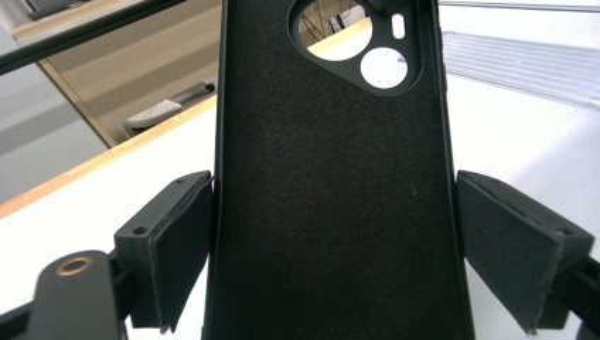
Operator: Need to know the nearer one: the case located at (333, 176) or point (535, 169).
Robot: The case located at (333, 176).
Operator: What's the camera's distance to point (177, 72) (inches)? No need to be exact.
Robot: Approx. 53 inches.
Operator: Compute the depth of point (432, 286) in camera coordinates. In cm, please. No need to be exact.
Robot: Approx. 9 centimetres.
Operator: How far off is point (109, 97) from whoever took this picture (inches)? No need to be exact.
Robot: Approx. 49 inches.
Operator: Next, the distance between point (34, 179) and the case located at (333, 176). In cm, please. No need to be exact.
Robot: Approx. 155 centimetres.
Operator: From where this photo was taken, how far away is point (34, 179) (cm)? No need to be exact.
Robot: Approx. 122 centimetres.
